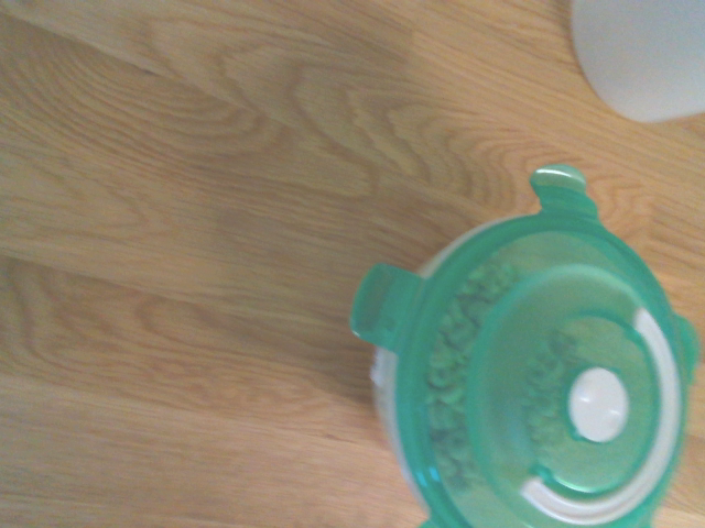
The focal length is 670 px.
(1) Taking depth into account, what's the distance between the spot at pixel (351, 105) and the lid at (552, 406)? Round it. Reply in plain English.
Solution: Around 7 inches, point to point.
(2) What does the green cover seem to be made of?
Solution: Translucent plastic
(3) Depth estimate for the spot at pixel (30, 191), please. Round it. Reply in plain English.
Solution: Maybe 11 inches.
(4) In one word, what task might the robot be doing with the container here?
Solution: Opening
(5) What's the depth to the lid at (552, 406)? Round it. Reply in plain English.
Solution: Looks like 11 inches.
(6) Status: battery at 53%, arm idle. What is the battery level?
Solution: 53%
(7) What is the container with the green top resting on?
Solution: The container is on a wooden surface.
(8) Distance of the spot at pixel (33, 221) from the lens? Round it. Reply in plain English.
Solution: The spot at pixel (33, 221) sits about 11 inches away.
